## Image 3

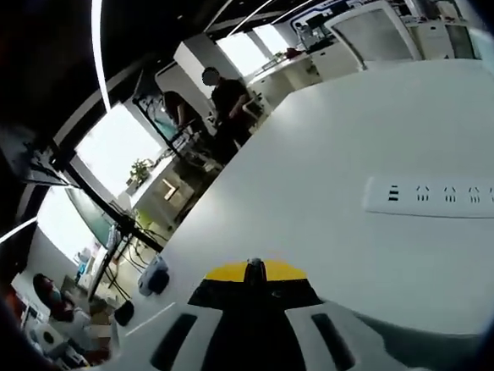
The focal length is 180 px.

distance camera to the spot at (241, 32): 402 centimeters
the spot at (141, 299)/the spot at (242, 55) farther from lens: The spot at (242, 55)
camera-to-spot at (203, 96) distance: 411 centimeters
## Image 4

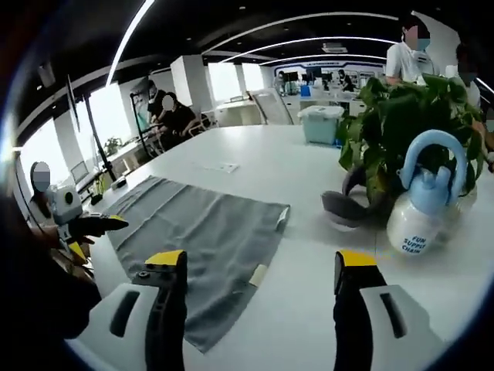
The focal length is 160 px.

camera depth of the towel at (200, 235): 32 centimeters
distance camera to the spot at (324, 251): 24 centimeters
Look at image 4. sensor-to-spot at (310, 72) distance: 456 centimeters
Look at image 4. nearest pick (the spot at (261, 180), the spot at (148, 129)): The spot at (261, 180)
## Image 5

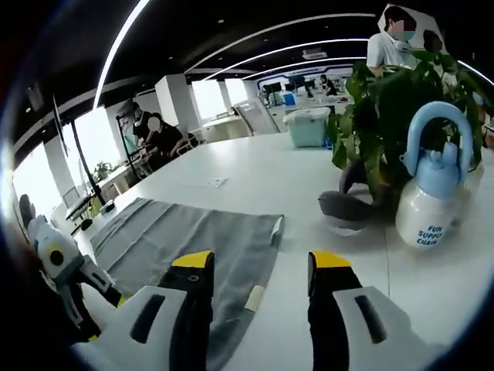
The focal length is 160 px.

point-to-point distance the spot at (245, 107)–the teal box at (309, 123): 78 centimeters
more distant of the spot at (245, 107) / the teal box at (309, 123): The spot at (245, 107)
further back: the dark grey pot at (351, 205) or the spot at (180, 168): The spot at (180, 168)
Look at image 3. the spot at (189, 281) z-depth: 30 centimeters
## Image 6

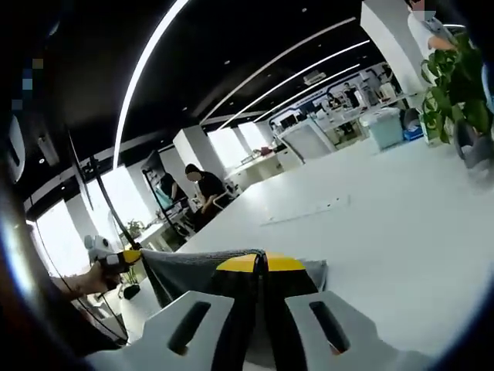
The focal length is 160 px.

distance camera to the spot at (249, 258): 10 centimeters
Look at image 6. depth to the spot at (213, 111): 437 centimeters
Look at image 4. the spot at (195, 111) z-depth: 218 centimeters
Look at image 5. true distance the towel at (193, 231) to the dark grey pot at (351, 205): 32 centimeters
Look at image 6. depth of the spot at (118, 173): 327 centimeters
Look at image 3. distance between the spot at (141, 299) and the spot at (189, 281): 22 centimeters
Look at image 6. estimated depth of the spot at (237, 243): 48 centimeters
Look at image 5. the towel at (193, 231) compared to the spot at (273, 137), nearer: The towel at (193, 231)
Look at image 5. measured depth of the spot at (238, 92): 582 centimeters
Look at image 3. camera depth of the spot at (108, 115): 304 centimeters
